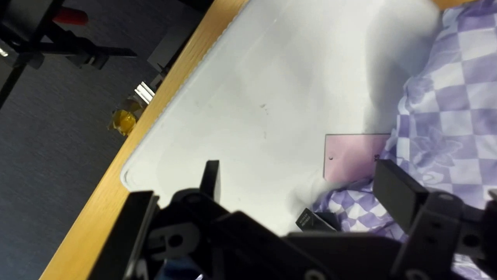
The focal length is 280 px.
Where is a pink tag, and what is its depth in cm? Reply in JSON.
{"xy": [352, 150], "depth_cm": 23.3}
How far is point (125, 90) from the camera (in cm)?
119.6
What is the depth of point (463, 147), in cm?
16.6
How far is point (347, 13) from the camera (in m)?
0.20
